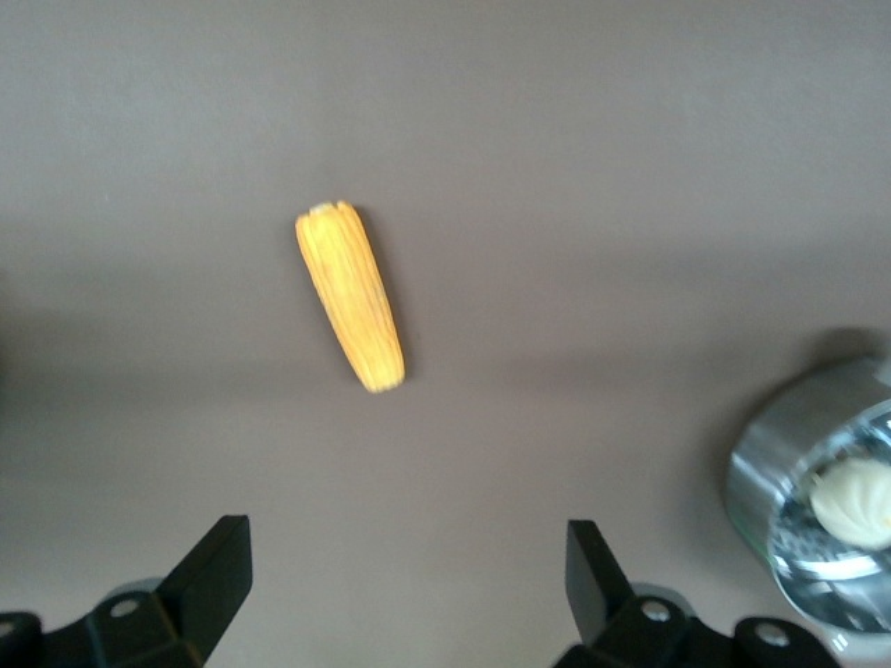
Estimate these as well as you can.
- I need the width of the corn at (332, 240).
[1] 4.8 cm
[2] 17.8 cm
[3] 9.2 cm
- [1] 4.8 cm
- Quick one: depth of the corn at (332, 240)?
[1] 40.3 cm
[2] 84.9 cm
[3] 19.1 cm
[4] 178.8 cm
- [1] 40.3 cm
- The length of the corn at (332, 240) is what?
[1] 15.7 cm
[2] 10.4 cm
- [1] 15.7 cm
